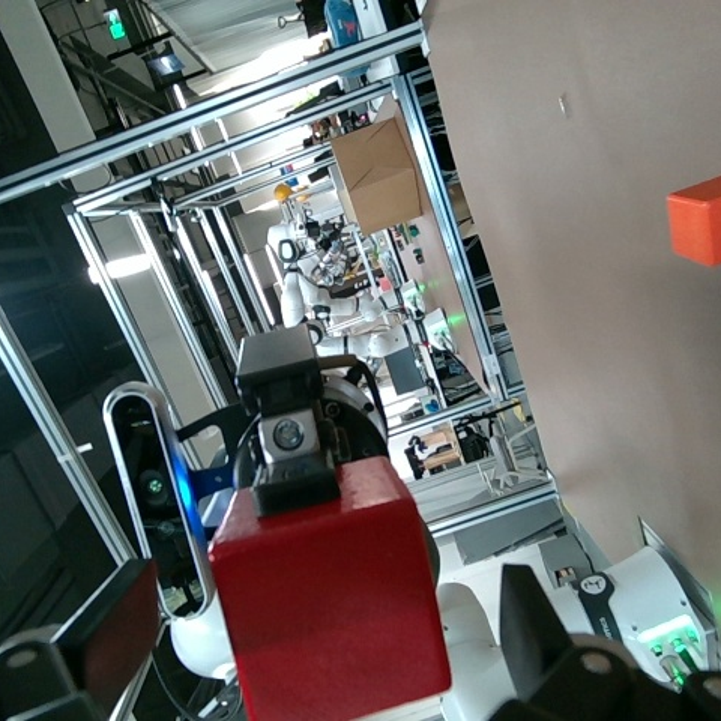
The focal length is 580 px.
Input: If the robot picked up the red block near (326, 589), which horizontal direction would it need to carry it to reach the orange cube near (720, 218)?
Output: right
Input: If the orange cube near (720, 218) were pushed to the red block near (326, 589), would it move closer to the viewer or farther from the viewer?
Output: closer
Input: Ignoring left and right, is the orange cube near (720, 218) up or down from the red block near (326, 589) in the picture?
Output: up
